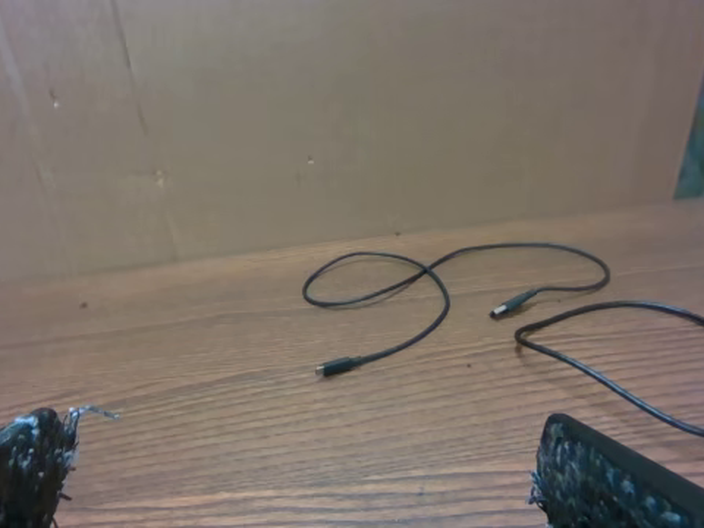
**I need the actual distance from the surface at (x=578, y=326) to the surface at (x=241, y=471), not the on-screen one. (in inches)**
That's roughly 12.0 in.

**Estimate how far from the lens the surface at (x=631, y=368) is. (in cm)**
Depth: 37.6 cm.

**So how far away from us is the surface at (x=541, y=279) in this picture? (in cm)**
50.5 cm, roughly.

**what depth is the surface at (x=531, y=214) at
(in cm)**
Looks like 65.2 cm.

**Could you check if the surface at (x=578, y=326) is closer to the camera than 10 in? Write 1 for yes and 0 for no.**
0

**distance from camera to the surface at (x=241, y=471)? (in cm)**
31.3 cm or so.

